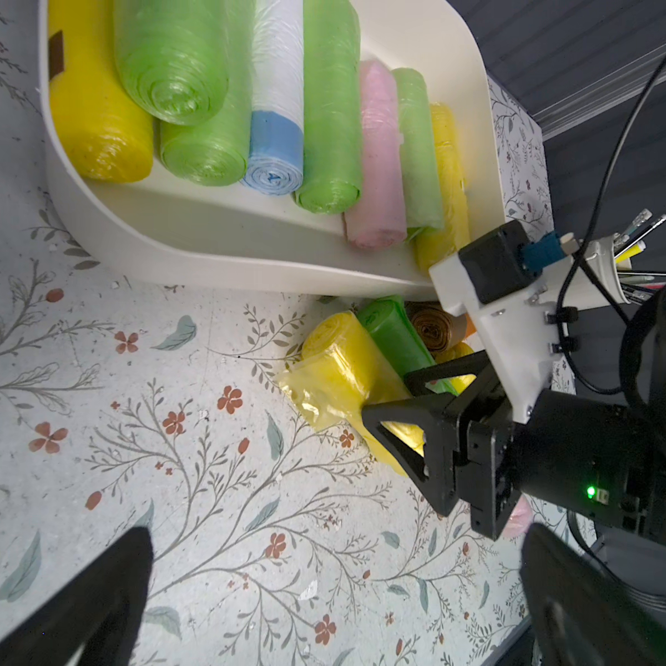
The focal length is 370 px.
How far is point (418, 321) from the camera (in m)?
0.355
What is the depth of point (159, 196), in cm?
22.2
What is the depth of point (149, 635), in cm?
19.4
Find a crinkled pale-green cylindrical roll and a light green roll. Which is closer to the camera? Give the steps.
Crinkled pale-green cylindrical roll: pixel (424, 209), depth ≈ 32.1 cm
Light green roll: pixel (169, 33), depth ≈ 15.4 cm
Comparison: 15.4 < 32.1
Closer to the camera: light green roll
